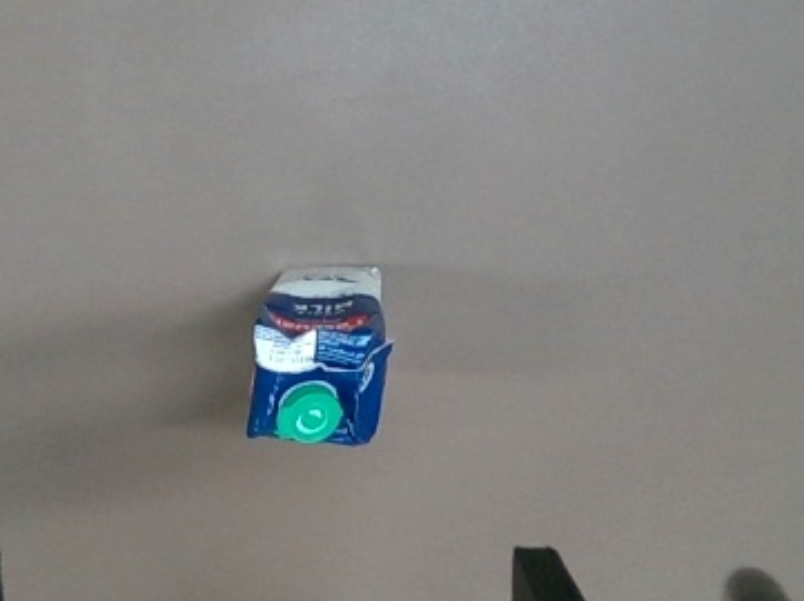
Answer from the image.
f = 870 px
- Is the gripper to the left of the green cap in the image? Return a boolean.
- true
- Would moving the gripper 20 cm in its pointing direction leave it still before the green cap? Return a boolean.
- true
